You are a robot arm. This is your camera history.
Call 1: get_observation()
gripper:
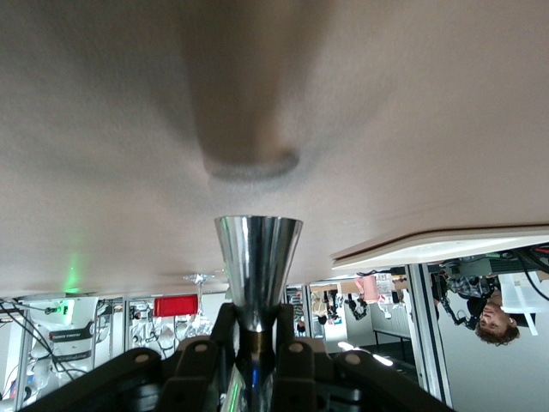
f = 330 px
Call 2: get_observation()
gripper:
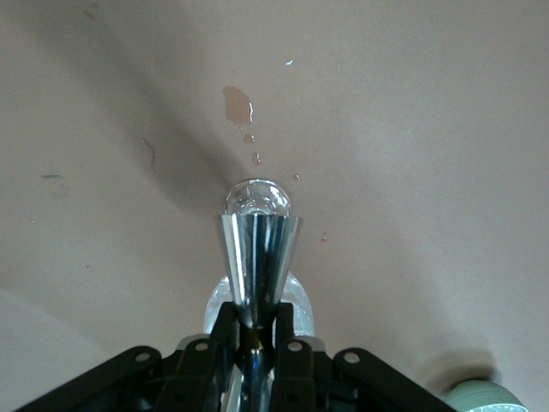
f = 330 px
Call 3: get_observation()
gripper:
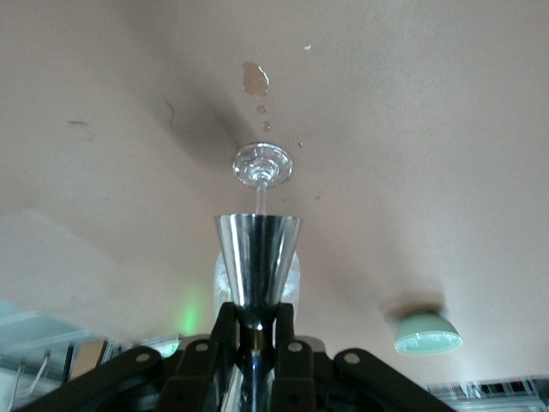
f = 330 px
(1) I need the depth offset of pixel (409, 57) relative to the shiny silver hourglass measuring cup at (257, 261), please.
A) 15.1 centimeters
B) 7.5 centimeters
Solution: A
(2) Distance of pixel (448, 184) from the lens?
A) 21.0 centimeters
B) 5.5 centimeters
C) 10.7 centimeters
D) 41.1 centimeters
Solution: D
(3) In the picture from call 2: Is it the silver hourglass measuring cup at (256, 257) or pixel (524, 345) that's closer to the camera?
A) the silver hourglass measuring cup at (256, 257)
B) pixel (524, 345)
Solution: A
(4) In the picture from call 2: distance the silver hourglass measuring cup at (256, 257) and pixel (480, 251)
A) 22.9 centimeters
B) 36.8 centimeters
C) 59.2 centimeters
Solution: B
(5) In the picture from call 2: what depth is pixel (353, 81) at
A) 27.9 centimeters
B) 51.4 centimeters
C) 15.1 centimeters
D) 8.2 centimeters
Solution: A
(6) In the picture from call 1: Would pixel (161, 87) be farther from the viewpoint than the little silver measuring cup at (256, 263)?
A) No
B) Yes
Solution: A
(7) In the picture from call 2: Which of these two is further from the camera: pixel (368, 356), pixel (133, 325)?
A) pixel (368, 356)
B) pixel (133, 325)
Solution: B
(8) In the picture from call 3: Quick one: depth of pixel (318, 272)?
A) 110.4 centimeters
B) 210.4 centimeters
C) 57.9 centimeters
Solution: C
